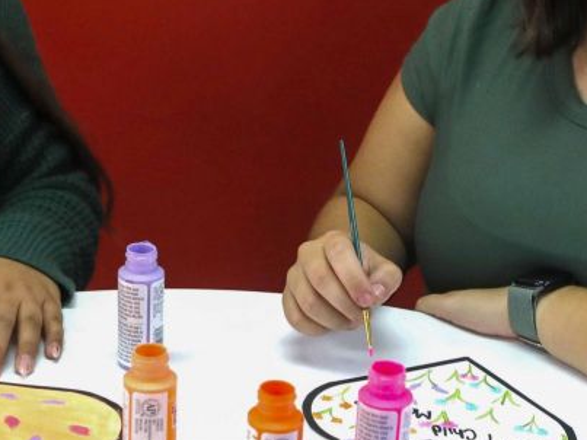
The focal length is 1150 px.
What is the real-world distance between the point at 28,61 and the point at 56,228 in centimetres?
27

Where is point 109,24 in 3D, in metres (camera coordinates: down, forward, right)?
(-0.33, 1.89, -0.31)

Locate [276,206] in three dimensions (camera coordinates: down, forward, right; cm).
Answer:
(-3, 205, -3)

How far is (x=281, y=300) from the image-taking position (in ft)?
4.46

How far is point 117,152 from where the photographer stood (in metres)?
1.99

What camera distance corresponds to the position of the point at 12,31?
161cm

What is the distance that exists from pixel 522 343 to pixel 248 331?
11.9 inches

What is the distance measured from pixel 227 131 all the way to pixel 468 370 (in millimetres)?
854

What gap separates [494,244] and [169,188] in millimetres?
740

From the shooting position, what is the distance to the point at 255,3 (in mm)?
1899

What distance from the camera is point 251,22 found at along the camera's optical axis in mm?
1911

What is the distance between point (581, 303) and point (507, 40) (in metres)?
0.44

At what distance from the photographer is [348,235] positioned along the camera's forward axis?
1414 millimetres

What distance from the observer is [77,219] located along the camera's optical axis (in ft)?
5.07

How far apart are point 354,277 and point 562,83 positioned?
433mm

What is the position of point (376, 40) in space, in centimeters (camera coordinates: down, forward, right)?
(-31, 194, 14)

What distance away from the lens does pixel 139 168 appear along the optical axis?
6.58ft

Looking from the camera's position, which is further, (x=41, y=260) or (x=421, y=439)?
(x=41, y=260)

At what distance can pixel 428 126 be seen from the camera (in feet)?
5.25
